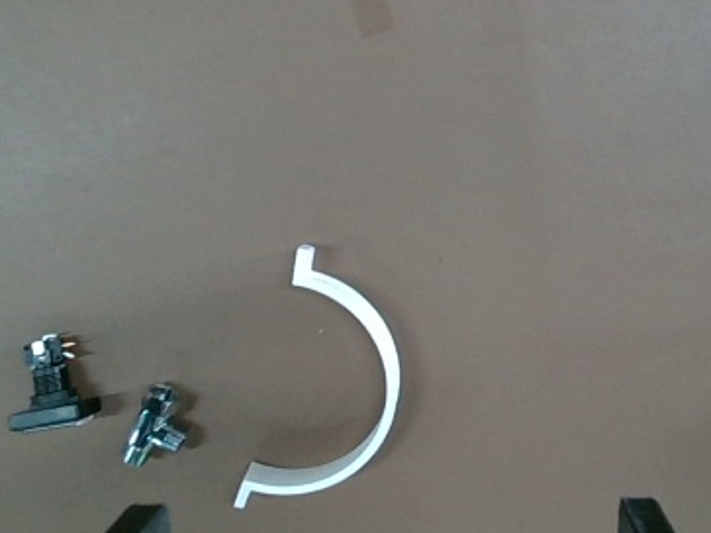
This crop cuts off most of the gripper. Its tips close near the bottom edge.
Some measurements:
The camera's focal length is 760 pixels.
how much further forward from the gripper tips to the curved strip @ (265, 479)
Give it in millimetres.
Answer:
~372 millimetres
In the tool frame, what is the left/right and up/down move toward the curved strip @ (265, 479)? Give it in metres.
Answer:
0.122 metres left / 0.150 metres down
